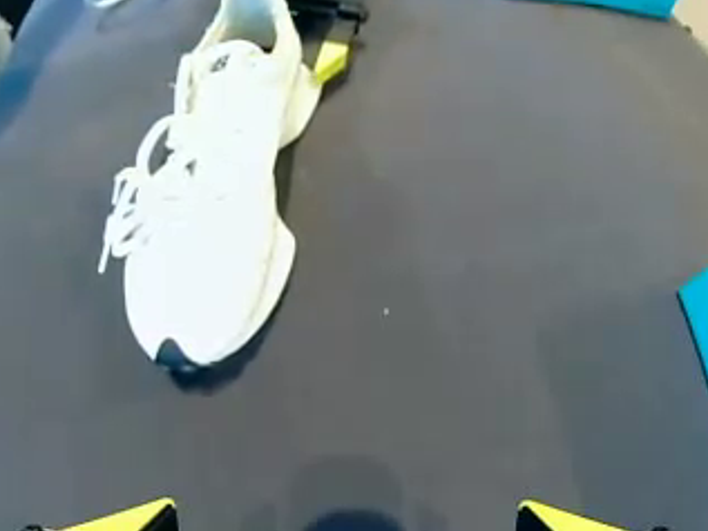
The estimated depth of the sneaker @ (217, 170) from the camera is 0.283 meters.
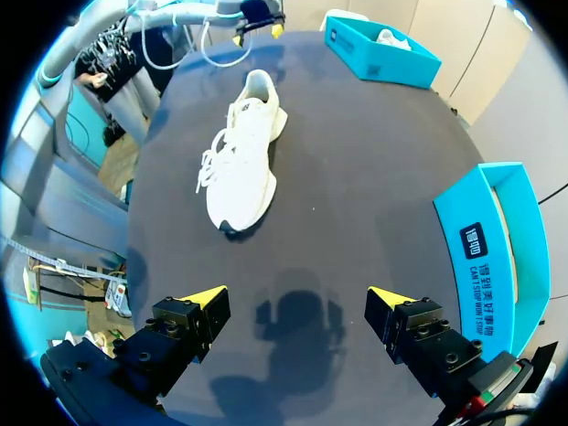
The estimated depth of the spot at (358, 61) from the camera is 0.407 meters.
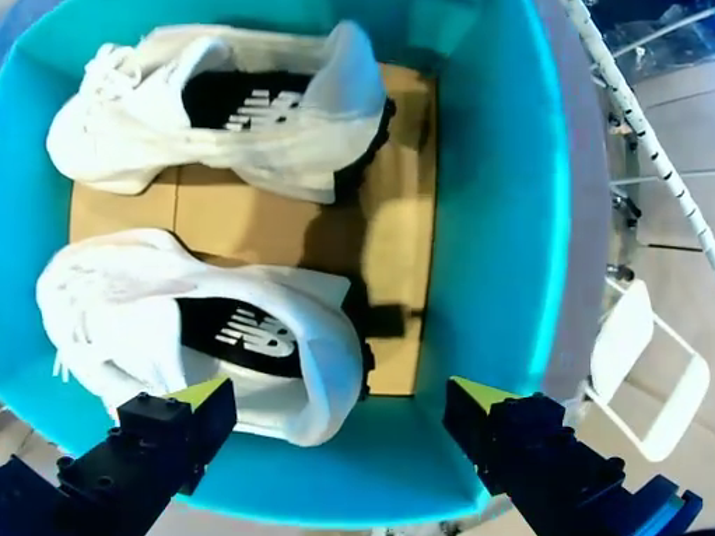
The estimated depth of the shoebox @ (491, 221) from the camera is 0.142 meters.
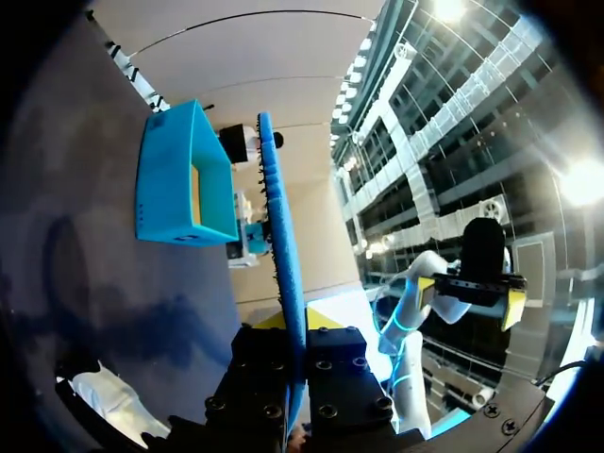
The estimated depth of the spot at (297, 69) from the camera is 1.347 meters.
